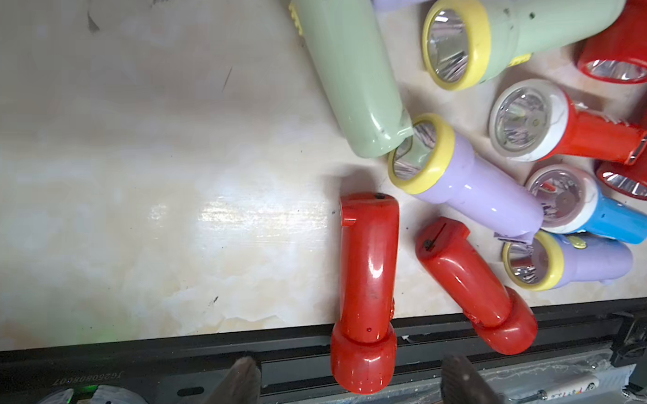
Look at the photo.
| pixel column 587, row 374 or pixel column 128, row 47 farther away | pixel column 587, row 374 |
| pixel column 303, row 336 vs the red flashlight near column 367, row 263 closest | red flashlight near column 367, row 263 |
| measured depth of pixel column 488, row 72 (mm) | 158 |
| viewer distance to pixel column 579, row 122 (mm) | 181 |
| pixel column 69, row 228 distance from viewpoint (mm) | 173 |
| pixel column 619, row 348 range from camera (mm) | 335 |
